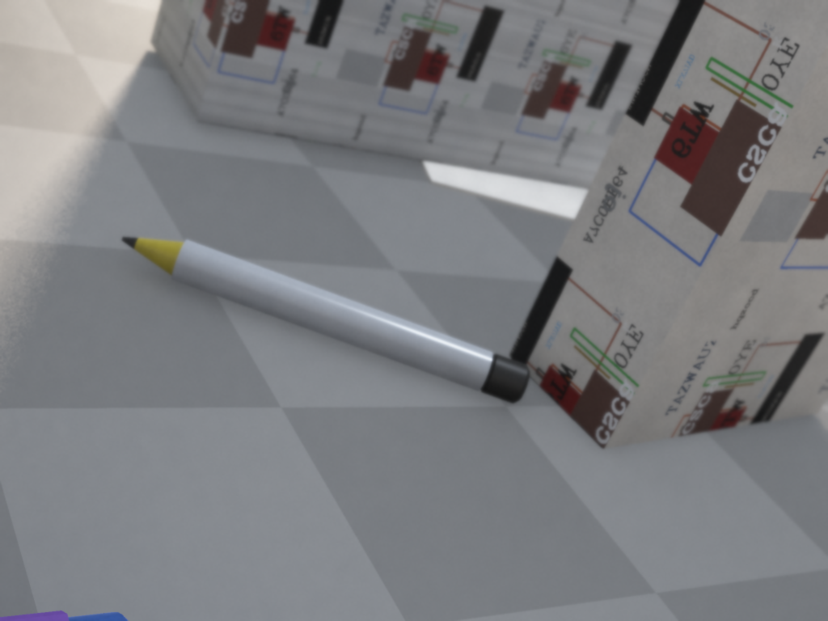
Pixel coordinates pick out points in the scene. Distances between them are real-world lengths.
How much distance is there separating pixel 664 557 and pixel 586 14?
19.7 centimetres

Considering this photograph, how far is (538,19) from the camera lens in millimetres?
353

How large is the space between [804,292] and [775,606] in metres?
0.076

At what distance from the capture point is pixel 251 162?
12.53 inches

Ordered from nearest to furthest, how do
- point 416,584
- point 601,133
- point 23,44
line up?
point 416,584 → point 23,44 → point 601,133

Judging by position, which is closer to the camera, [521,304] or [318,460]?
[318,460]

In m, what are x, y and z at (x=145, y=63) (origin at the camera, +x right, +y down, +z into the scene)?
(-0.085, -0.078, 0.355)

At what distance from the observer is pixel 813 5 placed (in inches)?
8.26

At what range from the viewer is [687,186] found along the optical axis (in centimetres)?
23.2

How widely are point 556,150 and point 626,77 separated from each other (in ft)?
0.110

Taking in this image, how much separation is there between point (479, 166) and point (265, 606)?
22.8cm

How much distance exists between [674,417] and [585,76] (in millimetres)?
151

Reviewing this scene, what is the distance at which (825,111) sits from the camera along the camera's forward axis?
0.221m

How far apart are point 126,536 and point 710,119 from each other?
0.139 meters

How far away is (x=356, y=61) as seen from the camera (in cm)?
33.5

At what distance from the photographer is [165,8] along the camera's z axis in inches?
14.04

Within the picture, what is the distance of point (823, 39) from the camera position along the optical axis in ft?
0.684

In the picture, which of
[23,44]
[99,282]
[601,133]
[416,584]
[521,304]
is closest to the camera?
[416,584]

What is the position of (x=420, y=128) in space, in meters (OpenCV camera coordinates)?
(0.002, -0.058, 0.358)

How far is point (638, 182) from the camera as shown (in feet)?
0.794

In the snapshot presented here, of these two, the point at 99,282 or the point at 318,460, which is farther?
the point at 99,282

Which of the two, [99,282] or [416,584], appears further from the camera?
[99,282]

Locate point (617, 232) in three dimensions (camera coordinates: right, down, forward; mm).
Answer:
(45, -17, 247)
